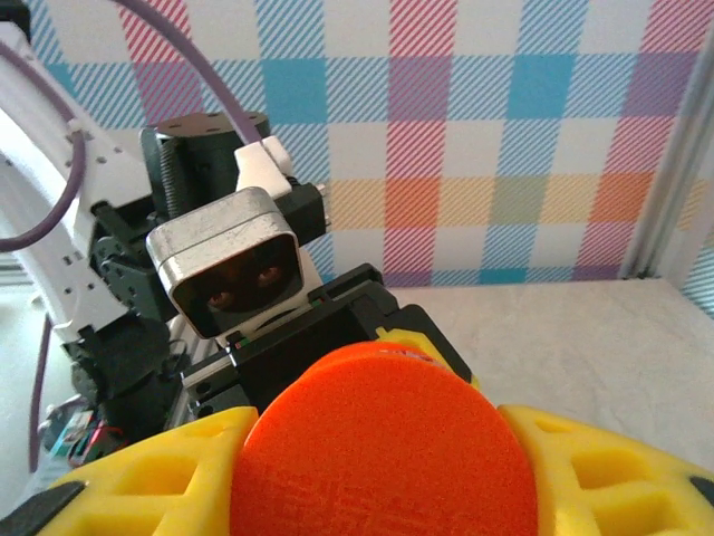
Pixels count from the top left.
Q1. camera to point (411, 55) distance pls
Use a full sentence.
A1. From the lens, point (411, 55) is about 592 millimeters away.

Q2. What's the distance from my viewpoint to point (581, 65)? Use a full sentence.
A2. The distance between the camera and point (581, 65) comes out to 609 millimeters.

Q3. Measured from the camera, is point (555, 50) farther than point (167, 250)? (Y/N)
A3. Y.

